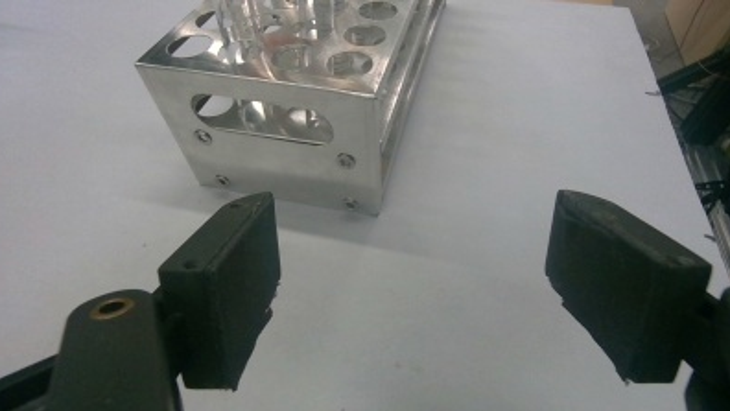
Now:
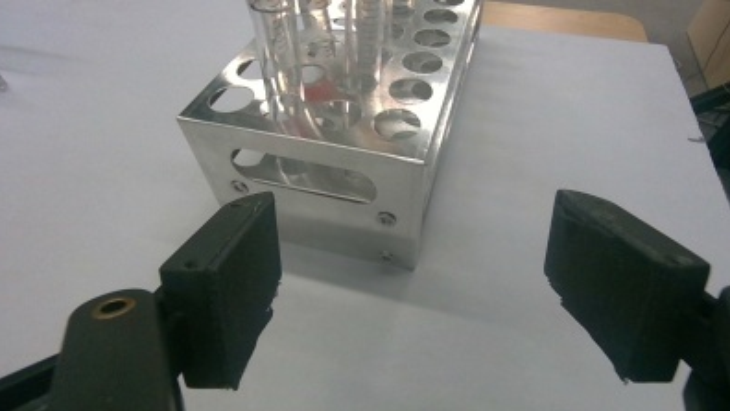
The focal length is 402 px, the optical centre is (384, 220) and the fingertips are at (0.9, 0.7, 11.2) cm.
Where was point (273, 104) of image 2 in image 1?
[231, 49]
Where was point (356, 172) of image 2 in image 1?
[312, 111]
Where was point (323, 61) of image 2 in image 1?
[280, 11]
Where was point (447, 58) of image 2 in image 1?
[402, 6]
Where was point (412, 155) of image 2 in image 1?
[364, 91]
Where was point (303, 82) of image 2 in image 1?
[260, 29]
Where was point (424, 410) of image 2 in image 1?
[387, 340]
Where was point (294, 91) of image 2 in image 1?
[251, 37]
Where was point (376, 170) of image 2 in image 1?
[331, 108]
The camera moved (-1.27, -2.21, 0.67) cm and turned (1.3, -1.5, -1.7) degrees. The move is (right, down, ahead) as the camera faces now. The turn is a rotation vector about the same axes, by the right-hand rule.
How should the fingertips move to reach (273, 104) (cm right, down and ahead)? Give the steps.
In image 1: (231, 49)
Lens distortion: small
Corrected for the turn = (231, 49) rotated by (-1.3, 1.5, 1.7) degrees = (249, 57)
Disparity in y = 57 - 104 = -47 px
Pixels from centre = 57 - 220 = -163 px
Depth = (focal length · move down - pixels from centre · move ahead) / disparity = (402 · (-2.21) - (-163) · 0.67) / (-47) = (-888.42 - (-109.21)) / (-47) = -779.21 / (-47) = 16.6 cm
Right of the camera = (x - centre x) · depth / focal length = (273 - 384) · 16.6 / 402 = -4.6 cm
Down from the camera = (y - centre y) · depth / focal length = (104 - 220) · 16.6 / 402 = -4.8 cm
From the fingertips = (right, down, depth) - fingertips = (-4.6, -4.8, 16.6) - (0.9, 0.7, 11.2) = (-5.5, -5.5, 5.4) cm
Between the fingers? no
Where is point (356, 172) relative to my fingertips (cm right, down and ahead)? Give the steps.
In image 1: (312, 111)
Lens distortion: small
Corrected for the turn = (312, 111) rotated by (-1.3, 1.5, 1.7) degrees = (326, 119)
Disparity in y = 119 - 172 = -53 px
Pixels from centre = 119 - 220 = -101 px
Depth = (focal length · move down - pixels from centre · move ahead) / disparity = (402 · (-2.21) - (-101) · 0.67) / (-53) = (-888.42 - (-67.67)) / (-53) = -820.75 / (-53) = 15.5 cm
Right of the camera = (x - centre x) · depth / focal length = (356 - 384) · 15.5 / 402 = -1.1 cm
Down from the camera = (y - centre y) · depth / focal length = (172 - 220) · 15.5 / 402 = -1.9 cm
From the fingertips = (right, down, depth) - fingertips = (-1.1, -1.9, 15.5) - (0.9, 0.7, 11.2) = (-2.0, -2.6, 4.3) cm
Between the fingers? no
